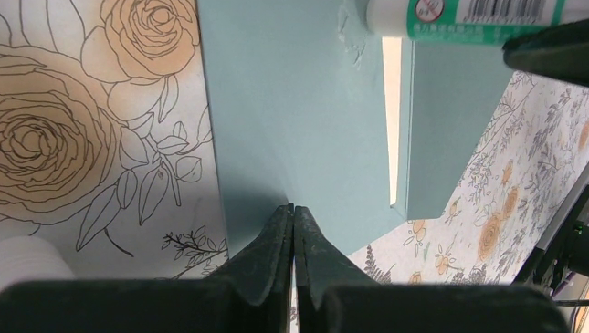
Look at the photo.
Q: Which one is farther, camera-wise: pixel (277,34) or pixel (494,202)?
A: Pixel (494,202).
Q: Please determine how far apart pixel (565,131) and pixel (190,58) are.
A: 43.5cm.
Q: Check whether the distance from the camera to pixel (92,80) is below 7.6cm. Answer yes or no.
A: No.
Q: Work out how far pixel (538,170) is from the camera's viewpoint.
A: 37.4cm.
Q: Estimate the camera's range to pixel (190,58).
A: 11.3cm.
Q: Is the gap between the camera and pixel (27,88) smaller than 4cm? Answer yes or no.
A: No.
